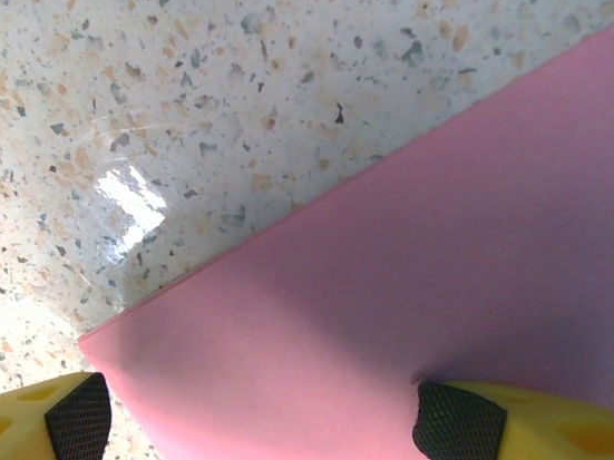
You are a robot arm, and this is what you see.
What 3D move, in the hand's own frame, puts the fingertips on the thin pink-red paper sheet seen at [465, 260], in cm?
Right: 3.5 cm, then up: 3.3 cm, then forward: 0.1 cm
